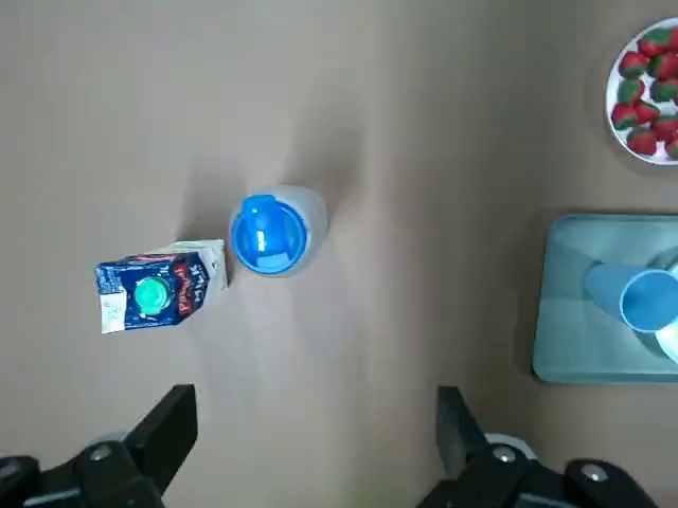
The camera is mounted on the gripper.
How far are you from the blue foil milk bag seen at x=154, y=288? Measure from the fingertips. Answer in inches. -> 12.0 inches
